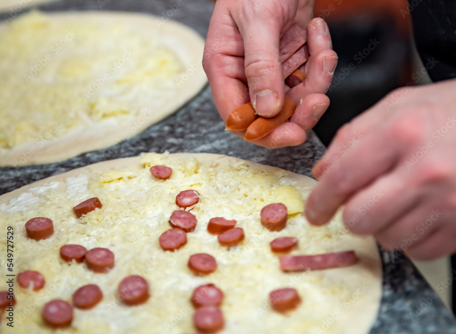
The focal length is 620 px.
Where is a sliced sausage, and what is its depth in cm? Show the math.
Location: (317, 261)
Opposite edges: (281, 264), (357, 258)
Apparent span = √((357 - 281)² + (264 - 258)²) = 76 px
Physical span ≈ 5.7 cm
Depth = focal length × physical span / apparent span = 620 × 5.7 / 76 = 46.5 cm
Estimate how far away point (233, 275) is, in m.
0.46
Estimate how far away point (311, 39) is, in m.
0.58
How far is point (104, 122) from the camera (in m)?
0.68
